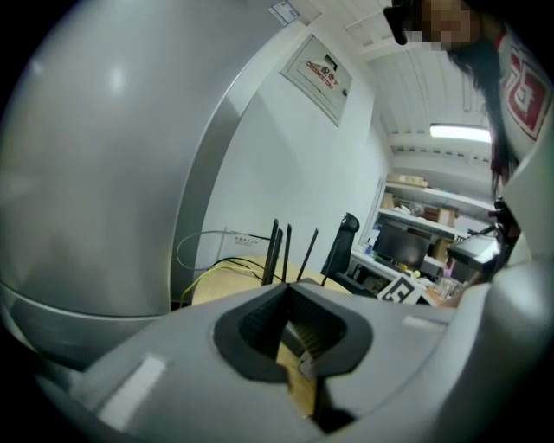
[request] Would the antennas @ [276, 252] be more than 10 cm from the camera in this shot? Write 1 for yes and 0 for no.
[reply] 1
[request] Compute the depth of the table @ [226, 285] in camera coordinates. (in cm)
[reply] 32.3 cm
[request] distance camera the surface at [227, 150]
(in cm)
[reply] 43.9 cm
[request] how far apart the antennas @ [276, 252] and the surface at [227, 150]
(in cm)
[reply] 43.3 cm
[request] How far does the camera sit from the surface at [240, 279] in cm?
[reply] 36.9 cm
